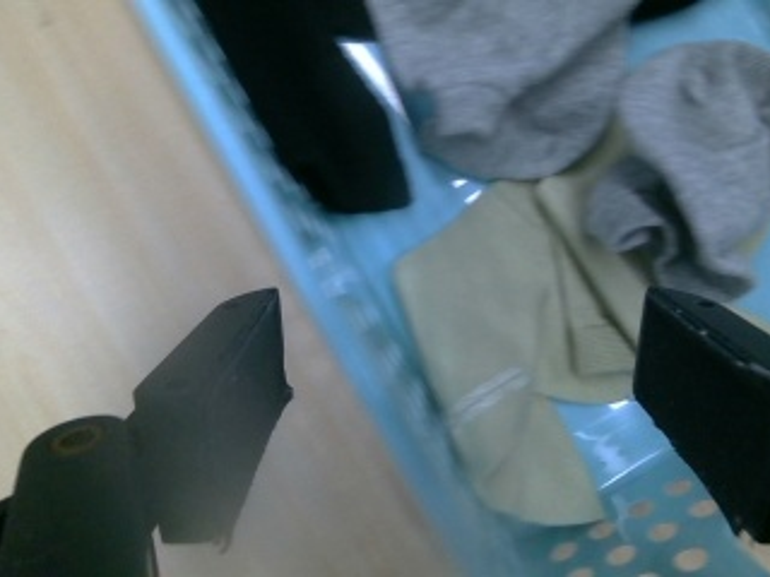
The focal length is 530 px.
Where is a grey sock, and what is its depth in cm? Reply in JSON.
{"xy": [715, 111], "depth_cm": 16.9}
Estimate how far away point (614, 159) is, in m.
0.186
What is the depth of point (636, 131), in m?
0.165
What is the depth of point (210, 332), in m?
0.082
